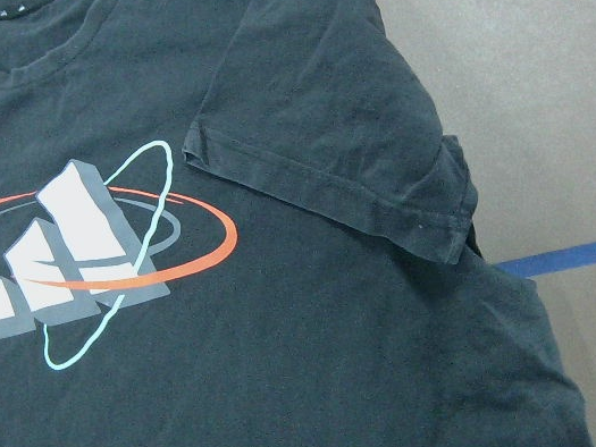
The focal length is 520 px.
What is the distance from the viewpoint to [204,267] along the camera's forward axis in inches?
12.44

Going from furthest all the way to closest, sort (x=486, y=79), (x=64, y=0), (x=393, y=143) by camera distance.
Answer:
(x=64, y=0) → (x=486, y=79) → (x=393, y=143)

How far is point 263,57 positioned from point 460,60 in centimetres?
11.6

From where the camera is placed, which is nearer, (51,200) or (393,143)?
(393,143)

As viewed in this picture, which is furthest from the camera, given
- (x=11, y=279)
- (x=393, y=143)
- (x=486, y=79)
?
(x=11, y=279)

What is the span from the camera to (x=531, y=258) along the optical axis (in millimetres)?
263

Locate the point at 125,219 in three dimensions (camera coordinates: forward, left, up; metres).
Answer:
(0.342, 0.113, 0.003)

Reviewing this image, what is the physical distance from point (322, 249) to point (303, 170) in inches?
1.82

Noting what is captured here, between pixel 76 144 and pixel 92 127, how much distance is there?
0.66 inches

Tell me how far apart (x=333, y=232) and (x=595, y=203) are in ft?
0.428

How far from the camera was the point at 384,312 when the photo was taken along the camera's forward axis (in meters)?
0.276

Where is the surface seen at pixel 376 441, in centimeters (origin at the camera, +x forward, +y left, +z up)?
(25.9, -3.8, -10.7)

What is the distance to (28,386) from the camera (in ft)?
1.115

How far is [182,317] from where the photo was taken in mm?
314

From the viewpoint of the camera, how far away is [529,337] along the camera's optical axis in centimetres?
24.7

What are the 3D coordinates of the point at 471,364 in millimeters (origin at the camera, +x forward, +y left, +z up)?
(256, -84, -68)

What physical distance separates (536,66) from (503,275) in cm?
11.5

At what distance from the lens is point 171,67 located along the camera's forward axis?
13.92 inches

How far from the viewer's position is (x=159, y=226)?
0.333 metres

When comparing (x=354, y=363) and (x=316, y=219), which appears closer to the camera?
(x=354, y=363)

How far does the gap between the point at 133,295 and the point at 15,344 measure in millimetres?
98

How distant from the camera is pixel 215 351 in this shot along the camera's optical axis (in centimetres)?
30.2

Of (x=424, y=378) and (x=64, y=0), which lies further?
(x=64, y=0)
